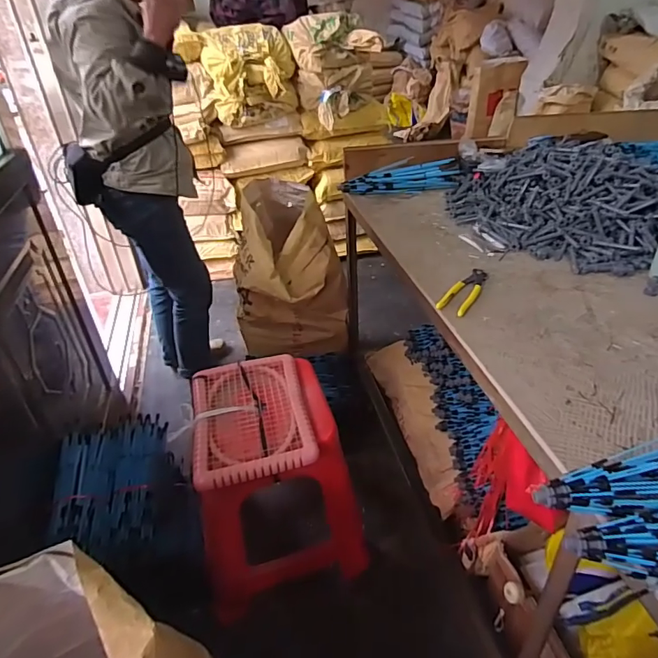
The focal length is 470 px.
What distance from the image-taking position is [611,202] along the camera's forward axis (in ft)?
3.22

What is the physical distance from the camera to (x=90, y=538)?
1.07m

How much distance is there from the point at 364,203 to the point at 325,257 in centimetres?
29.7

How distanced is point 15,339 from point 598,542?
1197 millimetres

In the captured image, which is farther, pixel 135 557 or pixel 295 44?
pixel 295 44

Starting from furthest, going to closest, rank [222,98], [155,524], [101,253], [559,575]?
[101,253] → [222,98] → [155,524] → [559,575]

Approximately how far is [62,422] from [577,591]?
122.2cm

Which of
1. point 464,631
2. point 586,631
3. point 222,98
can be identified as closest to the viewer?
point 586,631

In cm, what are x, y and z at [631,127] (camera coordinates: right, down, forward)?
(100.1, -66.8, 142.8)

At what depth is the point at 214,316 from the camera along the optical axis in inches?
82.57

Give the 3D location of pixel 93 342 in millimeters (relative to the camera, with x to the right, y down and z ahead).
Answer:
(-739, 33, 1581)

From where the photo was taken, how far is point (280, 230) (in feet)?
5.46

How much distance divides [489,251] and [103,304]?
78.52 inches

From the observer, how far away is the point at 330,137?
219.3cm

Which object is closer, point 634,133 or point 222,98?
point 634,133

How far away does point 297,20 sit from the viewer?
1934 millimetres

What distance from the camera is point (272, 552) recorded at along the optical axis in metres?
1.32

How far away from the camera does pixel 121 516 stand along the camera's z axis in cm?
112.8

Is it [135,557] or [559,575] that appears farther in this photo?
[135,557]

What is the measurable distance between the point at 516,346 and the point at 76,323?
1.30m

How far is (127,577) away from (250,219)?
940 mm

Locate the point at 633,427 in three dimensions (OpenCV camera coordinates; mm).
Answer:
(401, 127, 590)

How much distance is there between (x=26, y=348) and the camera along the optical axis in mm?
1175
